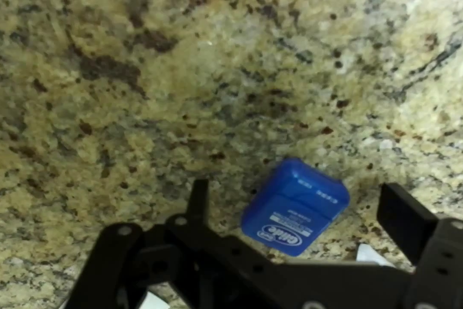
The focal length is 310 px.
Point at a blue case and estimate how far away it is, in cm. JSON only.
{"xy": [294, 210], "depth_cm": 16.0}
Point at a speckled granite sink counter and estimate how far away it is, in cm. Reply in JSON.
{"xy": [115, 128], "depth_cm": 15.9}
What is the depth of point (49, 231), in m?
0.193
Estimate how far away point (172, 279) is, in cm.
11.5
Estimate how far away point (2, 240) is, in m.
0.198
